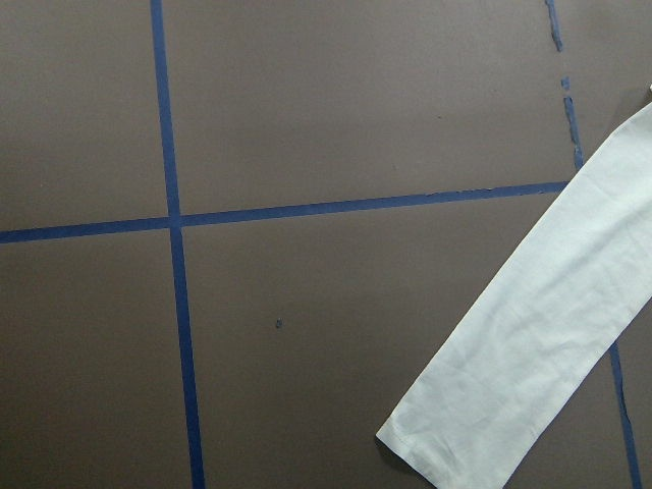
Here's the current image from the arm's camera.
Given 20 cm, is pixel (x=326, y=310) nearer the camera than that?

No

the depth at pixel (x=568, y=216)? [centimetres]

It's roughly 47.1 cm from the lens.

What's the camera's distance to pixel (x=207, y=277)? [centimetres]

Approximately 41.1 cm.

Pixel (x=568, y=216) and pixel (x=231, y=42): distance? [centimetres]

I get 36.8 cm.

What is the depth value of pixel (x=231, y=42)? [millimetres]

Looks like 441 mm.

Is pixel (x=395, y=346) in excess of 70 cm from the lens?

No

